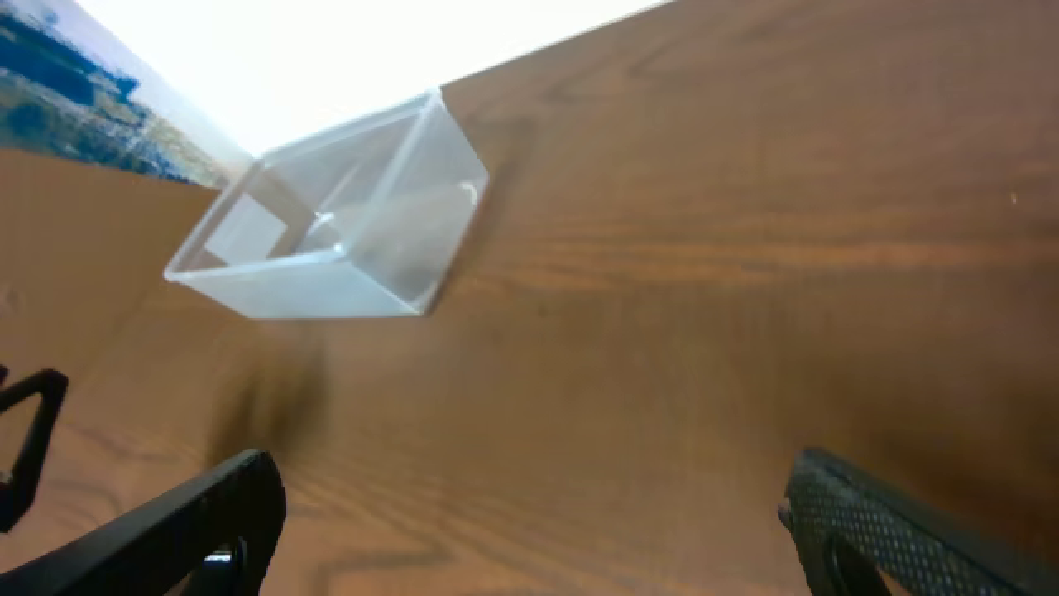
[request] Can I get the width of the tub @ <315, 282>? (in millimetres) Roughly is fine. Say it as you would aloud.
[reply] Three hundred ten millimetres.
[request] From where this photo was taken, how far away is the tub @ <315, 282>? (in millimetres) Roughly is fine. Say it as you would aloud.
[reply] Four hundred twenty-six millimetres.
